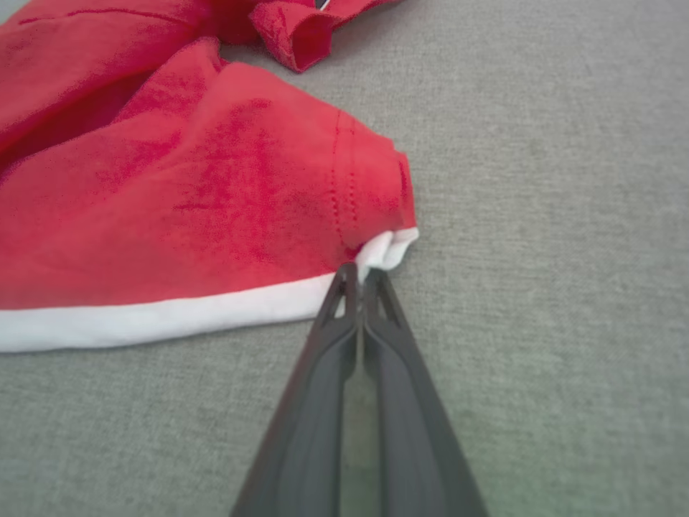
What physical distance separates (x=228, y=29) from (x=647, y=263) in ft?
0.657

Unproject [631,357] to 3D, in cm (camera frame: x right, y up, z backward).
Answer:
(7.3, -2.5, -8.5)

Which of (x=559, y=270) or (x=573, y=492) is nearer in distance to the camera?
(x=573, y=492)

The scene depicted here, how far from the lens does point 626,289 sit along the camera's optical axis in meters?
0.092

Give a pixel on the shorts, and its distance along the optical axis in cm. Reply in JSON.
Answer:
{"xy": [158, 194], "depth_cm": 10.8}

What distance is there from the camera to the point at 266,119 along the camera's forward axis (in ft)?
0.347

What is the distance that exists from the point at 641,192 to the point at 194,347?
5.83 inches

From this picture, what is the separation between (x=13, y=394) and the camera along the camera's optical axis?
10.8cm

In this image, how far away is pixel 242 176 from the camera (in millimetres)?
107

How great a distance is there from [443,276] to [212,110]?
0.285 ft

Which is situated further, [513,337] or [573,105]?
[573,105]

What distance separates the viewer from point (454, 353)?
0.093 meters

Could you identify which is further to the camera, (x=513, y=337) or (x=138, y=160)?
(x=138, y=160)

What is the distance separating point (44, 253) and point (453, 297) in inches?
5.01

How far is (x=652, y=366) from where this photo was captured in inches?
3.26

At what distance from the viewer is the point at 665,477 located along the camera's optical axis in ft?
0.237

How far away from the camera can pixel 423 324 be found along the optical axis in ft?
0.320

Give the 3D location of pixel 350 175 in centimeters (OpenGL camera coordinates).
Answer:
(0.2, 2.3, -9.5)
